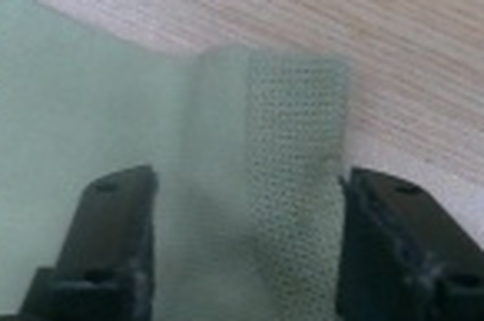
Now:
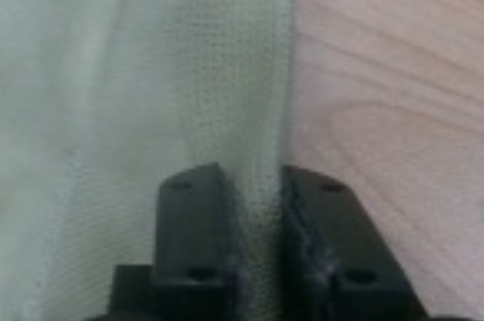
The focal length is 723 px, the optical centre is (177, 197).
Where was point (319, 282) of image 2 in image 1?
on the gripper
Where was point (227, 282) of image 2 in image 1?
on the gripper
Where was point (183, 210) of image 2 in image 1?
on the gripper
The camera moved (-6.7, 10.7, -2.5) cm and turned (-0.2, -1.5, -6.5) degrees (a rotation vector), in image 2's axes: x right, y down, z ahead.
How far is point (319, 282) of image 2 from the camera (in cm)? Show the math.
Match in image 1: it moves with the camera, so can't triangulate
Depth ≈ 7.8 cm
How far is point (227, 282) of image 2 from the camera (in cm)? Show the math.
Match in image 1: it moves with the camera, so can't triangulate
Depth ≈ 7.6 cm
